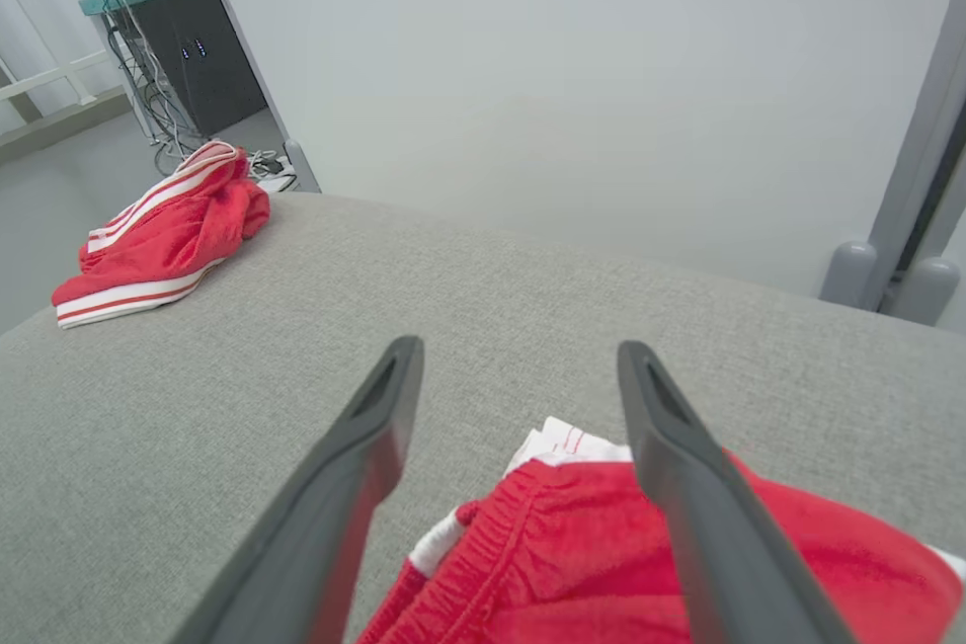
What is the maximum extent of the garment located at (147, 256)? Tell me briefly.

Taking its longest dimension, the garment located at (147, 256) measures about 18.2 cm.

Can you tell how far the garment located at (147, 256) is from the camera? Tell me briefly.

The distance from the camera to the garment located at (147, 256) is 34.9 cm.

